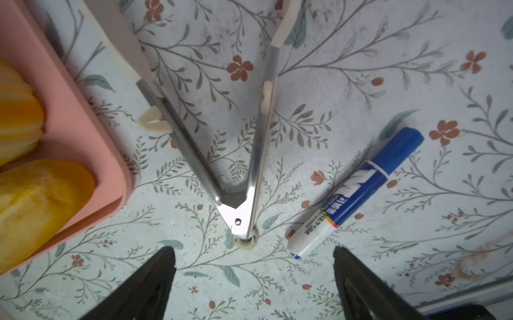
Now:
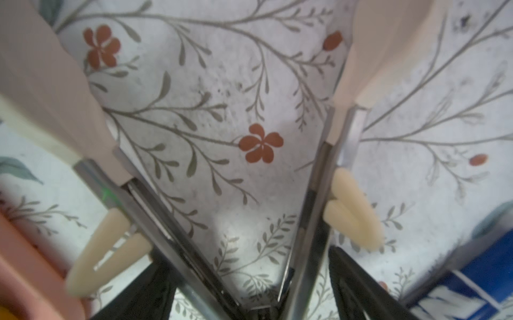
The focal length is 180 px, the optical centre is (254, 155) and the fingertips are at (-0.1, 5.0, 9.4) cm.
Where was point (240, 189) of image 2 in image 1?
[227, 98]
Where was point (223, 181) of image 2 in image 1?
[217, 93]
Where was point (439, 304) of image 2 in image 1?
[353, 179]
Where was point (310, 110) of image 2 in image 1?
[268, 47]
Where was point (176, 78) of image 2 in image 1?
[192, 27]
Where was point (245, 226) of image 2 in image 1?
[230, 124]
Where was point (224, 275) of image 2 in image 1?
[216, 160]
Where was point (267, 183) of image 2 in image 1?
[243, 95]
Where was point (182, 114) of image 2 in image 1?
[194, 49]
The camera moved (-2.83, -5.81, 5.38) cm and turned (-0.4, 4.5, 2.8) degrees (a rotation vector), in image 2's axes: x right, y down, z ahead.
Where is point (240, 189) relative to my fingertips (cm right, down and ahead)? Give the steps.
Match in image 1: (227, 98)
Lens distortion: small, but non-square pixels can throw off triangulation
Estimated depth ≈ 8.8 cm
Right of the camera ≈ -0.7 cm
Down from the camera ≈ 1.5 cm
From the fingertips = (right, down, depth) − fingertips = (-0.7, 1.5, 8.8) − (-0.1, 5.0, 9.4) = (-0.6, -3.5, -0.6) cm
Between the fingers? no
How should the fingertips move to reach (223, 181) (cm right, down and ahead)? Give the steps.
Match in image 1: (217, 93)
Lens distortion: small
Without the rotation = (217, 93) rotated by (0.4, -4.5, -2.8) degrees = (199, 93)
Shift in y = 93 − 181 = -88 px
Pixels from centre = 93 − 155 = -62 px
Depth = (focal length × move down − pixels from centre × move ahead) / shift = (180 × (-5.81) − (-62) × 5.38) / (-88) = (-1045.8 − (-333.56)) / (-88) = -712.24 / (-88) = 8.1 cm
Right of the camera = (x − centre x) × depth / focal length = (223 − 254) × 8.1 / 180 = -1.4 cm
Down from the camera = (y − centre y) × depth / focal length = (181 − 155) × 8.1 / 180 = 1.2 cm
From the fingertips = (right, down, depth) − fingertips = (-1.4, 1.2, 8.1) − (-0.1, 5.0, 9.4) = (-1.3, -3.8, -1.3) cm
Between the fingers? no
